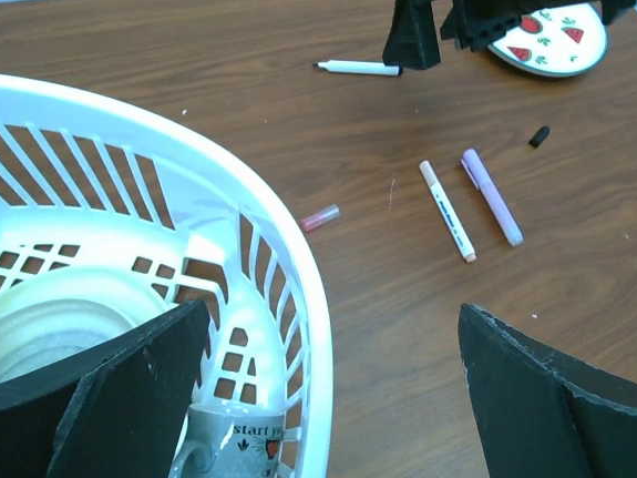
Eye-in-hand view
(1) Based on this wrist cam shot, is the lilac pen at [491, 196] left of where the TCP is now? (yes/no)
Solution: No
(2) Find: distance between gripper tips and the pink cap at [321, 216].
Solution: Estimated at 0.29 meters.
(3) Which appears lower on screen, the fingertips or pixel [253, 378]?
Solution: In the camera image, pixel [253, 378] appears lower than the fingertips.
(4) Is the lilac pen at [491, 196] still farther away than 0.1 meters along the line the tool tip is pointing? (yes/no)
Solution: Yes
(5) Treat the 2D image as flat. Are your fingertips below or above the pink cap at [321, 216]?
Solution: In the 2D image, the fingertips are below the pink cap at [321, 216].
